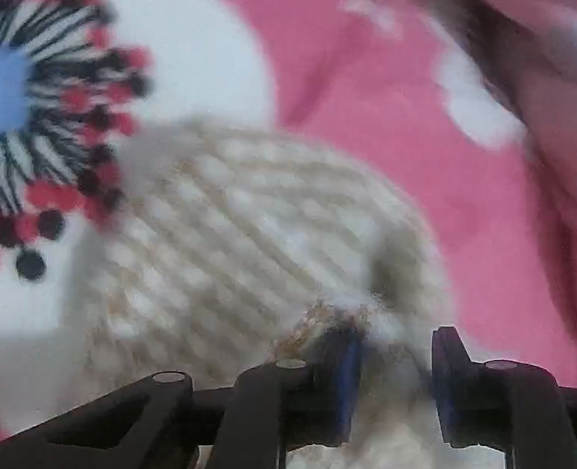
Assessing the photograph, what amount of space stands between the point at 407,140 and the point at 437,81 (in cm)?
6.3

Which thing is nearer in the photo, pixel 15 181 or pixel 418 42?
pixel 15 181

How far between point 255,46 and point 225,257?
0.351 ft

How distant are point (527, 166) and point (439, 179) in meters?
0.123

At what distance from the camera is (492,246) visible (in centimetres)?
33.2

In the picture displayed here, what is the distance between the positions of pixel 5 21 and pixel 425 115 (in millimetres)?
231

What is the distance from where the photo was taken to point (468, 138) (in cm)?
33.8

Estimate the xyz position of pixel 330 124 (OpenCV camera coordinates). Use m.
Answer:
(0.018, -0.050, 0.248)

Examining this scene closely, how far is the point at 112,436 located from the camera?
85 millimetres

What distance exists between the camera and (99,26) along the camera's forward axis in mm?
178

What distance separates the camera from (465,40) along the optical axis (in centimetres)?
36.4

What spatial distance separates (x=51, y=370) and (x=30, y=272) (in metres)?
0.029

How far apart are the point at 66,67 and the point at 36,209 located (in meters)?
0.047

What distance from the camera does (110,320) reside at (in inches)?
5.96

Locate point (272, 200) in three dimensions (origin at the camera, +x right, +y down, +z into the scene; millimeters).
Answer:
(-5, -10, 165)

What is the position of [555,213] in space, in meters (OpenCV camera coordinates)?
(0.205, -0.015, 0.395)

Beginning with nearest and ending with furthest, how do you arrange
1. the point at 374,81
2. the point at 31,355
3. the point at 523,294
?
the point at 31,355 → the point at 374,81 → the point at 523,294

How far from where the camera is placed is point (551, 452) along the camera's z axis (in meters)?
0.066

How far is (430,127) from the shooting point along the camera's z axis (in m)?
0.310

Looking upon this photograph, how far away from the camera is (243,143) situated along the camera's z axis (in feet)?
0.544

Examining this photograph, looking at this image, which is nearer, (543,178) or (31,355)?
(31,355)

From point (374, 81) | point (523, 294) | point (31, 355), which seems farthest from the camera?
point (523, 294)

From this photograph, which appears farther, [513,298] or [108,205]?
[513,298]
